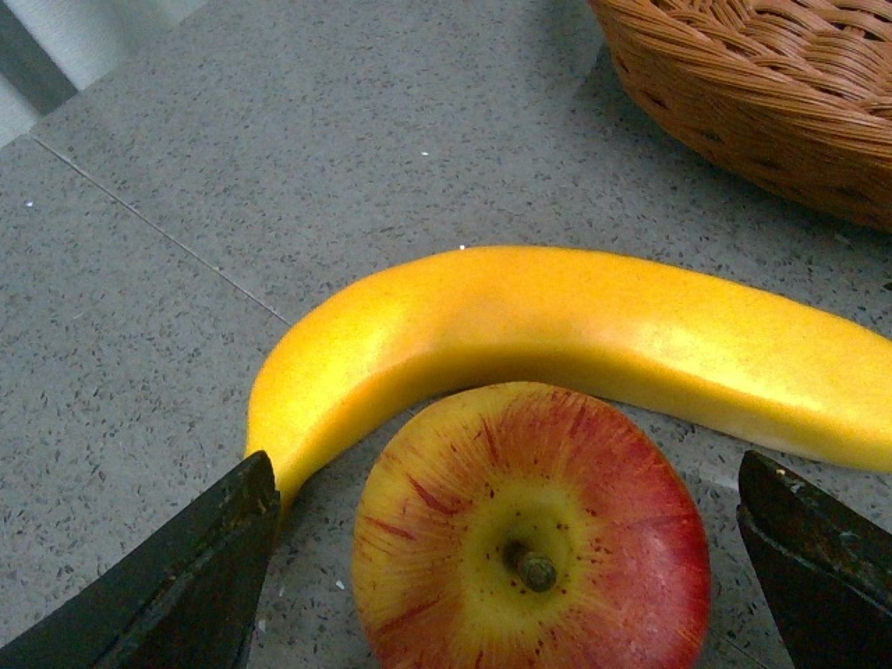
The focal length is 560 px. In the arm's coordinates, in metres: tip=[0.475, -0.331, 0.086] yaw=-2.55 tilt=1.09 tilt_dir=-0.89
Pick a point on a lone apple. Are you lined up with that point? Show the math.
Lone apple: pixel (530, 545)
Going straight down, the gripper lands at: (495, 459)
Error right in the picture ~ 0.006 m
Error up in the picture ~ -0.015 m
Picture right, in the arm's axes = (cos(yaw), sin(yaw)) = (cos(-2.55), sin(-2.55)) = (-0.830, -0.558)
Picture up, in the arm's axes = (-sin(yaw), cos(yaw)) = (0.558, -0.830)
Move = error right * picture right + error up * picture up = 0.006 * (-0.830, -0.558) + (-0.015) * (0.558, -0.830) = (-0.013, 0.009) m
New position = tip + move = (0.475, -0.331) + (-0.013, 0.009) = (0.462, -0.322) m
Length of the move = sqrt((-0.013)**2 + 0.009**2) = 0.016 m
Lined up (within 0.02 m)? 0.016 < 0.02, so yes
